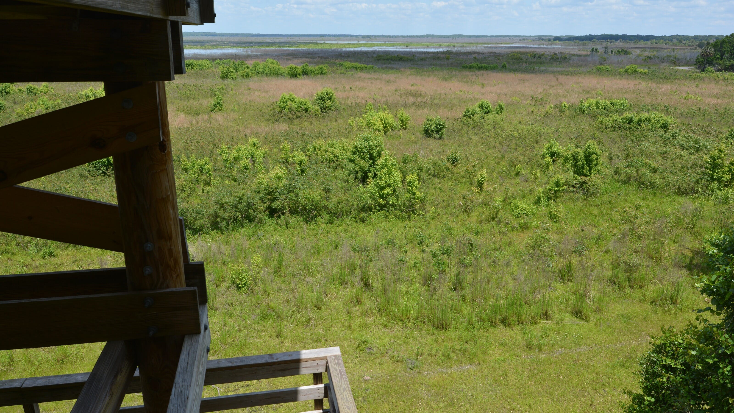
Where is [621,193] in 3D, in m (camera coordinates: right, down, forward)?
(7.88, -0.42, 14.46)

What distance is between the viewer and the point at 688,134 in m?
20.3

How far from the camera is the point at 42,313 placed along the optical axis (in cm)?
196

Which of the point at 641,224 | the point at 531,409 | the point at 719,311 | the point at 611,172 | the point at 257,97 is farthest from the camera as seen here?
the point at 257,97

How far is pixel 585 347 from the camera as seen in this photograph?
7.81 meters

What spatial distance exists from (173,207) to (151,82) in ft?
1.78

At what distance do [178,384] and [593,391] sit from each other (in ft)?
21.8

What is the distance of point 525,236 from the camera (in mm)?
11906

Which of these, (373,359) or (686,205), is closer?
(373,359)

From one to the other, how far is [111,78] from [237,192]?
11.2m

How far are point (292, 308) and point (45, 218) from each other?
6.66 metres

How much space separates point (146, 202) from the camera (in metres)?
2.00

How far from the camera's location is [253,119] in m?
24.9

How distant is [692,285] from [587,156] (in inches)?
254

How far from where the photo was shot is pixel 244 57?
7406 centimetres

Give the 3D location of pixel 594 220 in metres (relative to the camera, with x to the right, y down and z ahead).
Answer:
(6.18, 0.39, 12.68)

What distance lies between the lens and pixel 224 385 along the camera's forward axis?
22.3 feet

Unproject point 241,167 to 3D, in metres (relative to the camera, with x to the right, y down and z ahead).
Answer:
(-4.20, -1.29, 15.62)

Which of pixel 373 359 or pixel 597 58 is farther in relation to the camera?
pixel 597 58

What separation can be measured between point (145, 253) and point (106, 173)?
15636mm

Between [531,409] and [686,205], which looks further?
[686,205]

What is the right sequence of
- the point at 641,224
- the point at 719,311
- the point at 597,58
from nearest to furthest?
the point at 719,311 → the point at 641,224 → the point at 597,58

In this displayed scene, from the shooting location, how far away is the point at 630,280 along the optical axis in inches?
379
